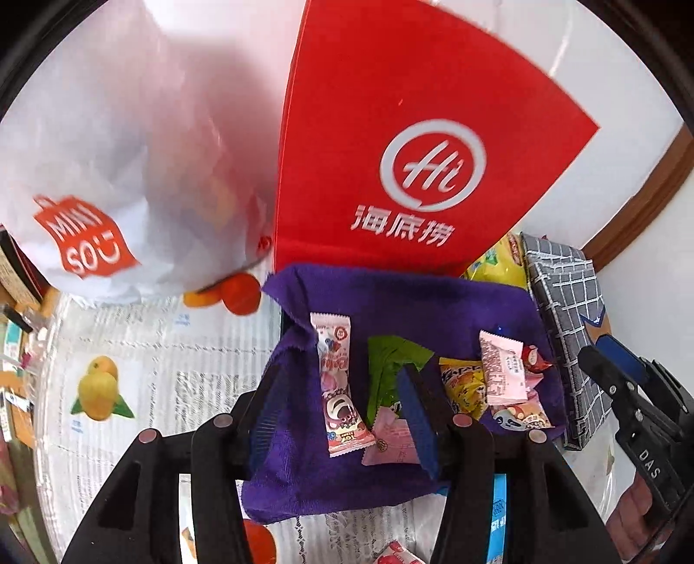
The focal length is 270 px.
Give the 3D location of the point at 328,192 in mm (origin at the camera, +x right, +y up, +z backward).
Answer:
(-10, 84, -193)

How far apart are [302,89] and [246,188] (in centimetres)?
13.0

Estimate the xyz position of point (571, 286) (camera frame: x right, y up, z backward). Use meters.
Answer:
(0.415, 0.028, -0.350)

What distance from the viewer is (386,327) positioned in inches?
10.53

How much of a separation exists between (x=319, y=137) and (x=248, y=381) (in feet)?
0.648

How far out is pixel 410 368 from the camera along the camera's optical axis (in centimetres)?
11.1

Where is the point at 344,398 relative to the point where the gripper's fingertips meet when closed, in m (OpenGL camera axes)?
(0.002, -0.041, -0.069)

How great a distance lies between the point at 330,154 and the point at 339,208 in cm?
5.4

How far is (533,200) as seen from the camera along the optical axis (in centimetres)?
18.7

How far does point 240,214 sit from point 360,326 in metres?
0.156

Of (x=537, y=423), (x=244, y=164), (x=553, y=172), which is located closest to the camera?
(x=553, y=172)

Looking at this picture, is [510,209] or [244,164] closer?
[510,209]

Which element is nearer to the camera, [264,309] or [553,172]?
[553,172]

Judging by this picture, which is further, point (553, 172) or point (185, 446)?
point (553, 172)

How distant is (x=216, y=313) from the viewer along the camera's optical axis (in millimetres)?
236

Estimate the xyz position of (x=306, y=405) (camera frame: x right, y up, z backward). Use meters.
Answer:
(-0.028, -0.082, -0.199)

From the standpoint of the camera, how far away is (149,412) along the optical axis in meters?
0.172

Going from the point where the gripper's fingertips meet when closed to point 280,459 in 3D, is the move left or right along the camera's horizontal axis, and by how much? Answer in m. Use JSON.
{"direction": "left", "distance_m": 0.042}

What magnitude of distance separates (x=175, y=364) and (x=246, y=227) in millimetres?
144

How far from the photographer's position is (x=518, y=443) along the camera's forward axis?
6.5 centimetres

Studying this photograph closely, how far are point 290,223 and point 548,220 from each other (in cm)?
45.8

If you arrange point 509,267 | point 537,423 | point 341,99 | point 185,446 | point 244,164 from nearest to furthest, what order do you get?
point 185,446, point 341,99, point 537,423, point 244,164, point 509,267

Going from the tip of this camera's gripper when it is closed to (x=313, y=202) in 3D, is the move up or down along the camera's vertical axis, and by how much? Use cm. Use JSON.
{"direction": "up", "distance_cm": 11.3}

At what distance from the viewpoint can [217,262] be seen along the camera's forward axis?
8.77 inches

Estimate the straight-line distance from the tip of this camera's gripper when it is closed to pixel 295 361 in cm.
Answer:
8.2

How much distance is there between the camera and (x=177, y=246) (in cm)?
16.9

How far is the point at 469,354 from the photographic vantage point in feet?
0.900
